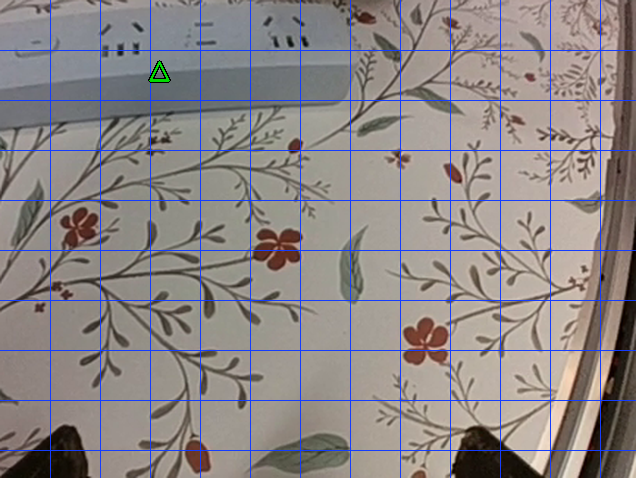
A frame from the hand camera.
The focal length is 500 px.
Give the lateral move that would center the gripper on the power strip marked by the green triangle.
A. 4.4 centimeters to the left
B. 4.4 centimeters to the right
A
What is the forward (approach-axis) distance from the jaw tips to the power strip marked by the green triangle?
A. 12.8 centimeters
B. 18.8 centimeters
A
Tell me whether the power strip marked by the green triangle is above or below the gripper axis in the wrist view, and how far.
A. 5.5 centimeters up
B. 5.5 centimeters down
A
